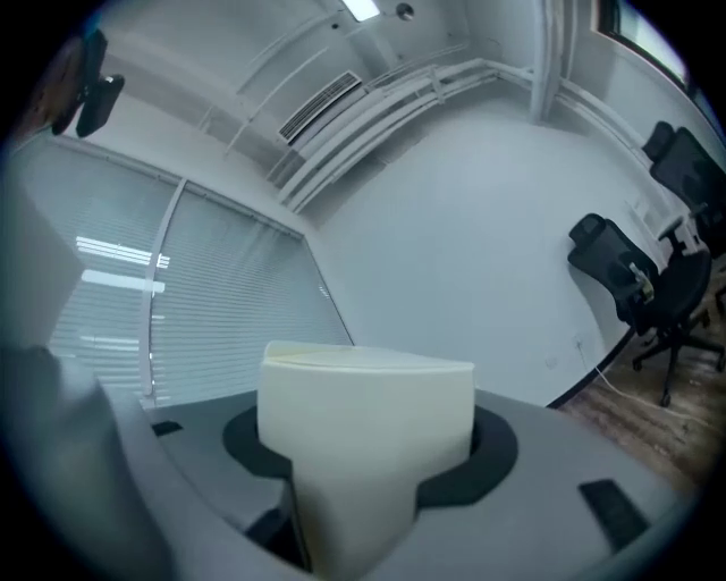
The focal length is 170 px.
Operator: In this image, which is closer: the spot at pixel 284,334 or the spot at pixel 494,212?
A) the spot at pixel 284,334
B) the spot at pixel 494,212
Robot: A
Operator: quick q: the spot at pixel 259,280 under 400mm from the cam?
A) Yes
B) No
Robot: B
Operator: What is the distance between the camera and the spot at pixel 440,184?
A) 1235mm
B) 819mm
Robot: A
